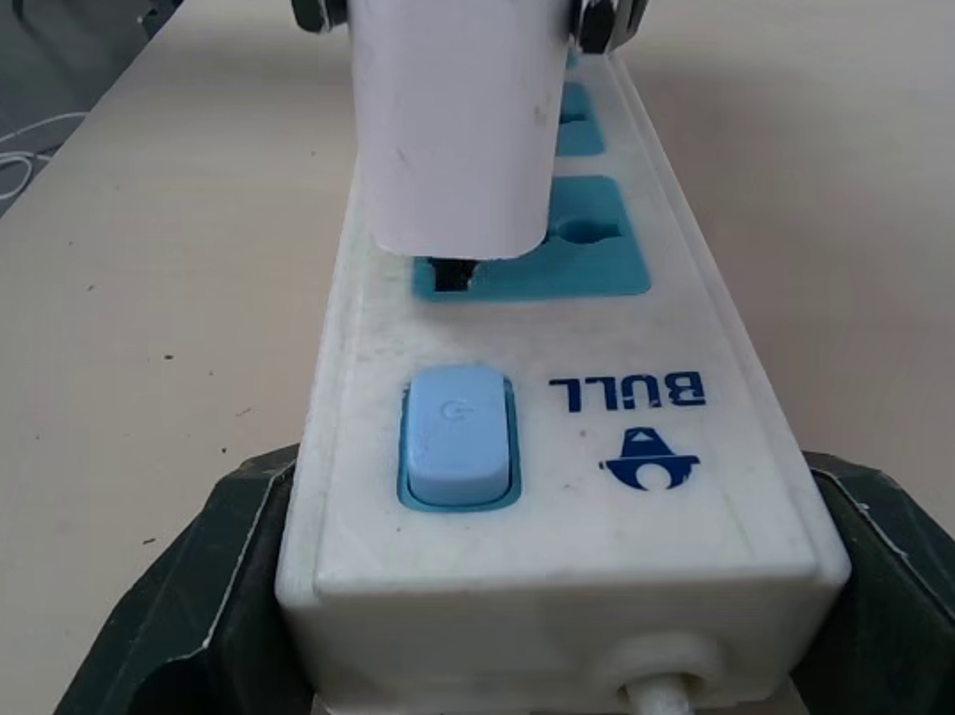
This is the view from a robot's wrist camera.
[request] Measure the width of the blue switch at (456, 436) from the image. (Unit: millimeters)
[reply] around 12 mm
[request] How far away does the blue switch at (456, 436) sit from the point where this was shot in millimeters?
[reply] around 73 mm
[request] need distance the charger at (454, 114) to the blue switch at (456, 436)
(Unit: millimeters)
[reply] around 34 mm
